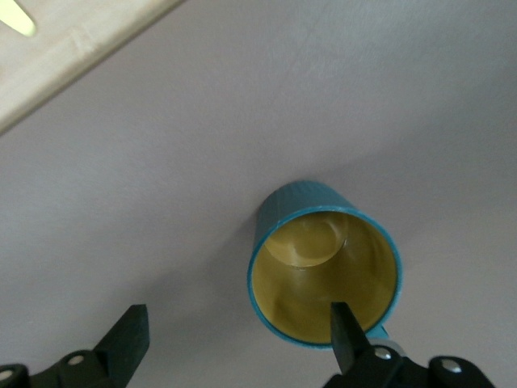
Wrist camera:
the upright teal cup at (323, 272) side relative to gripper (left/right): Right
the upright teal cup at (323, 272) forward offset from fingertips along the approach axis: 3 inches
